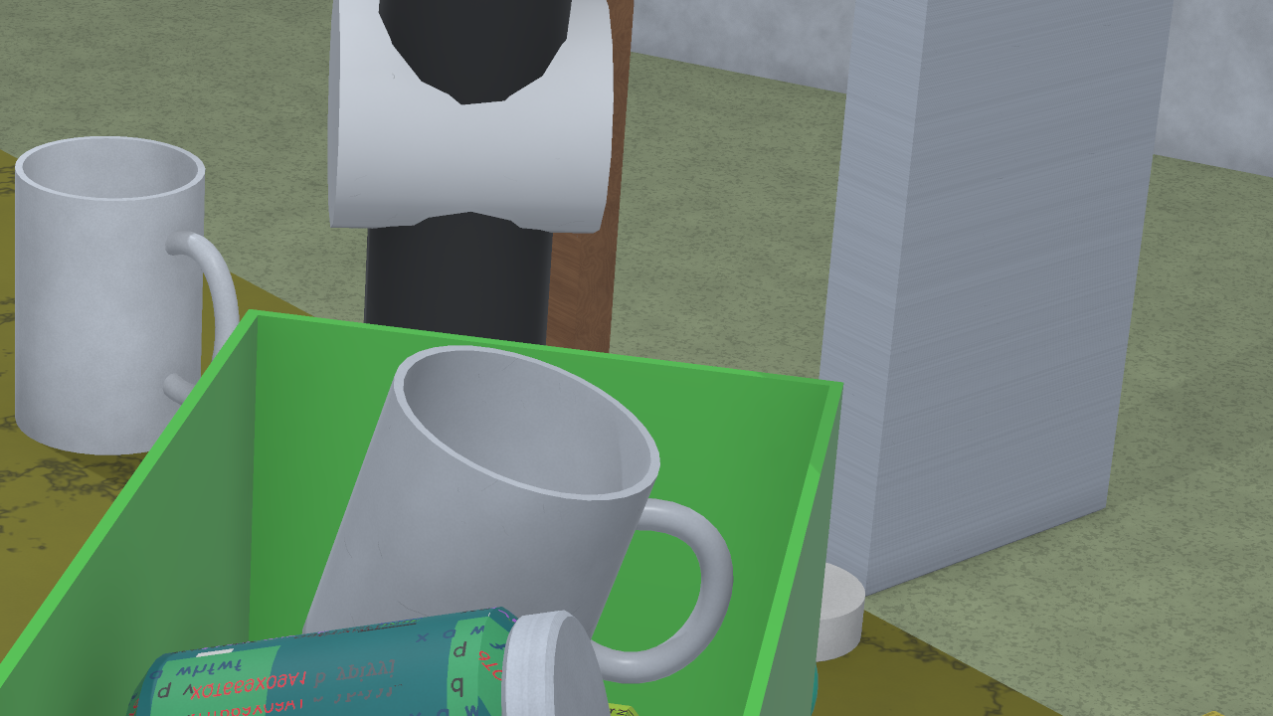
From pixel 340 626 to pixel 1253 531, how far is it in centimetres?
265.5

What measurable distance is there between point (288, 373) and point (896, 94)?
210.0 cm

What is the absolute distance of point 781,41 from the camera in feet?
15.924

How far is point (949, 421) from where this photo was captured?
3.393 m

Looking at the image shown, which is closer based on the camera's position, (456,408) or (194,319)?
(456,408)

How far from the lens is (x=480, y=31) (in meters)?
1.243

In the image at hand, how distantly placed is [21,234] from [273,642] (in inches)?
19.02

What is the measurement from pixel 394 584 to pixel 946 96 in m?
2.239

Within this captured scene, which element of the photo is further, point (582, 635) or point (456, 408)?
point (456, 408)

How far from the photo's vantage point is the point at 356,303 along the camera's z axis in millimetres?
4009

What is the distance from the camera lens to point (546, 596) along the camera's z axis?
3.392 feet

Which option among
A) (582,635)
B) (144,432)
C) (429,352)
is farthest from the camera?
(144,432)

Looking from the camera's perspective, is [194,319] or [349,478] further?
[194,319]

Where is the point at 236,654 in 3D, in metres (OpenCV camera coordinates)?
(-0.113, 0.084, 0.984)

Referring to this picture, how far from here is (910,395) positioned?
333.8cm

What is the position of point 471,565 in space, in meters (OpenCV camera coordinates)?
(-0.049, 0.061, 1.025)

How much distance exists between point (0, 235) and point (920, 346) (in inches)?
69.09

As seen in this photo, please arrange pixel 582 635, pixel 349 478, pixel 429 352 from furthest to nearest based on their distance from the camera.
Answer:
pixel 349 478 > pixel 429 352 > pixel 582 635

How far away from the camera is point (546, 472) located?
1099 mm

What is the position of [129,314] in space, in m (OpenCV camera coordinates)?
(-0.208, -0.018, 1.424)

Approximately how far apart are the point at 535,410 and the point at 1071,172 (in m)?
2.353

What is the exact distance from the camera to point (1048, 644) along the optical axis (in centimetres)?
333.6

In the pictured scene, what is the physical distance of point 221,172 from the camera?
4.379 m
